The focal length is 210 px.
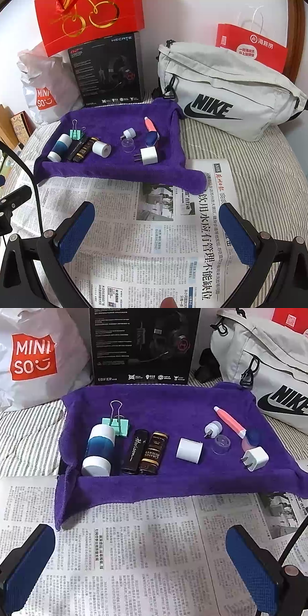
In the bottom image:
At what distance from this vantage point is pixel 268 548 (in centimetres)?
21.8

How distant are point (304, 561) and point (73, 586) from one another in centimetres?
28.7

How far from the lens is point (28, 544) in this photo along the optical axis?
77 millimetres

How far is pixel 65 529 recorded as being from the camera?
21.7 centimetres

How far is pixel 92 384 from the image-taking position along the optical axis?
0.42 meters

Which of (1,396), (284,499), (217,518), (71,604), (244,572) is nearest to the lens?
(244,572)

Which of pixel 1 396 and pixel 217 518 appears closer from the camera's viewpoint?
pixel 217 518

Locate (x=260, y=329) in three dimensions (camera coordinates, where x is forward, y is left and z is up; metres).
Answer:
(0.293, -0.206, 0.250)

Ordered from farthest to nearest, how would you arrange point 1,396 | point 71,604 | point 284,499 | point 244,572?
point 1,396
point 284,499
point 71,604
point 244,572

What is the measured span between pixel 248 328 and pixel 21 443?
0.46 m

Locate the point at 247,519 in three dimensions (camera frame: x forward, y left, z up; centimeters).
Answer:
(24.5, -12.3, -7.5)

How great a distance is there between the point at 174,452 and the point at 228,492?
0.316 feet

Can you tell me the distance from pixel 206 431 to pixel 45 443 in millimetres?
263

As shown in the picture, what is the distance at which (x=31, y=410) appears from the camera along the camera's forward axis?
0.36 m

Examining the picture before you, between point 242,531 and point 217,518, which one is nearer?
point 242,531

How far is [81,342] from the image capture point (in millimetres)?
330

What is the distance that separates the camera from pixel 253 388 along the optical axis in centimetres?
37.1

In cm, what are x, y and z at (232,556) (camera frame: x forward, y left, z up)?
(9.8, -4.4, -5.1)

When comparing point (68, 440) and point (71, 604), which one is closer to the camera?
point (71, 604)

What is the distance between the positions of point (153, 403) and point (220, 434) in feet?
0.45

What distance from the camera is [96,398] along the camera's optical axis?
348mm

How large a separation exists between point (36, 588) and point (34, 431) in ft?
0.85

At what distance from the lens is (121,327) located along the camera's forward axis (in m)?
0.33
